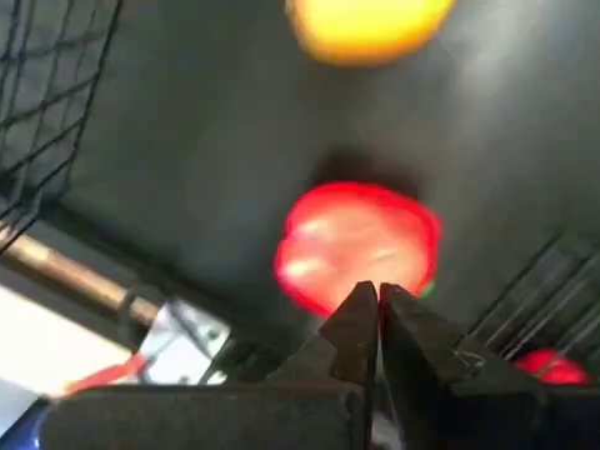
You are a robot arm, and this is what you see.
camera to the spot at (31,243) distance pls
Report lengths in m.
0.313 m
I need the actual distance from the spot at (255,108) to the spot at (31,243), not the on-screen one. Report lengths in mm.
198 mm
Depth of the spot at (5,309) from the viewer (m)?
0.345 m
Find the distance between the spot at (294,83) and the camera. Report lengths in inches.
9.4 in
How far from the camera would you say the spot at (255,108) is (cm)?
24.9 cm
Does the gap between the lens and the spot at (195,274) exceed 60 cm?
no
